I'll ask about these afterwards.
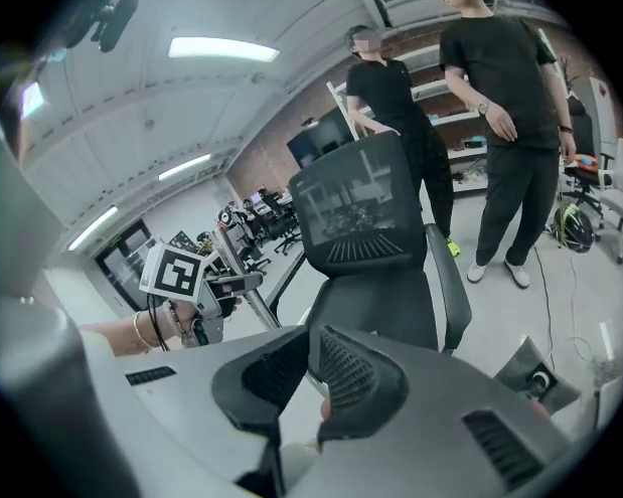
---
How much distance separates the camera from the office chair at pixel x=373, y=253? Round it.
0.6 meters
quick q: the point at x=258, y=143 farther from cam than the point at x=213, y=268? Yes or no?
yes
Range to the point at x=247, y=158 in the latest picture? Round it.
4.1 meters
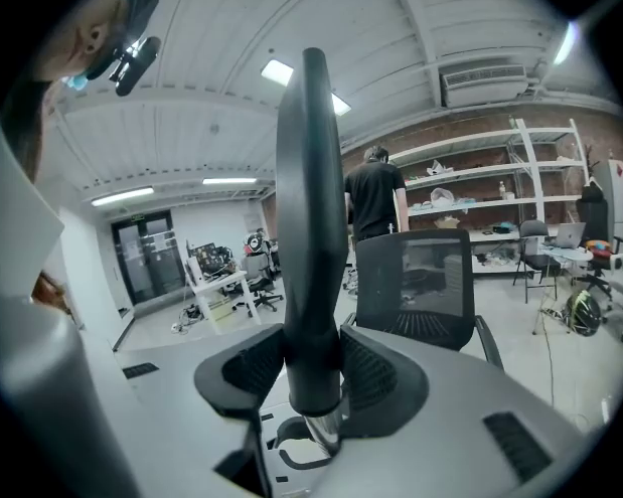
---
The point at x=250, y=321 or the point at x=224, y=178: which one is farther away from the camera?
the point at x=224, y=178
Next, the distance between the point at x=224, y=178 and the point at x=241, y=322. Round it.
3.1 meters
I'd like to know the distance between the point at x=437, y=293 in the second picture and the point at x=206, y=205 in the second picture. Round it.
6.0 meters
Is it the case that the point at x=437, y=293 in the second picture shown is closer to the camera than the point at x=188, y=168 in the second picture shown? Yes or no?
yes
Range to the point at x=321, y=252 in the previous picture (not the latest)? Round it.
0.7 meters
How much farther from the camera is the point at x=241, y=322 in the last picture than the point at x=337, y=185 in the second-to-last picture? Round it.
1.5 meters
